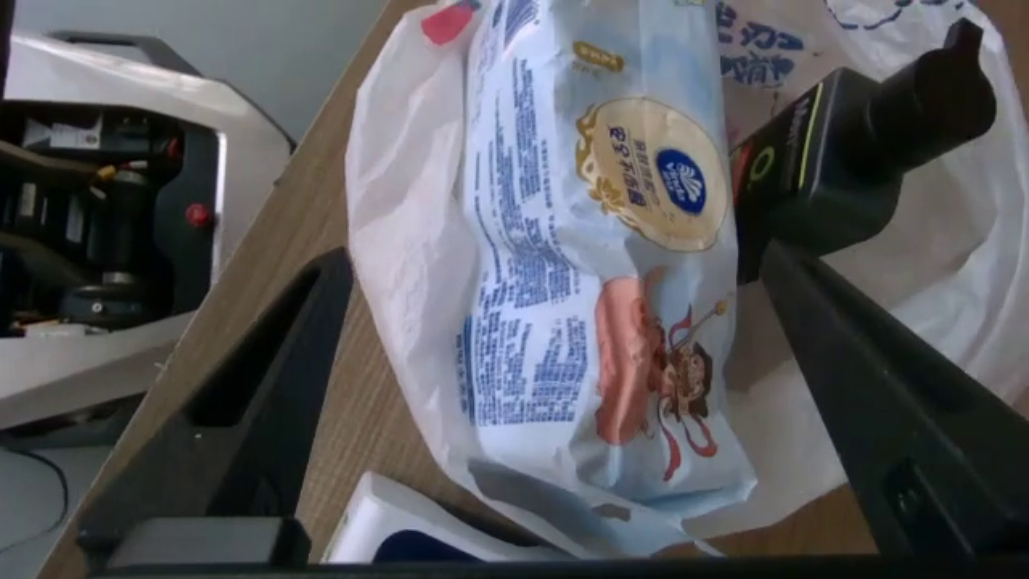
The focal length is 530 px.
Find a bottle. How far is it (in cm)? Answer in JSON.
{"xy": [870, 145], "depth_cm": 18.4}
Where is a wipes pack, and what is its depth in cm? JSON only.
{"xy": [595, 242], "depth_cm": 15.3}
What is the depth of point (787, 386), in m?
0.223
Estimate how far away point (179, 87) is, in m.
0.775
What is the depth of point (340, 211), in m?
0.244
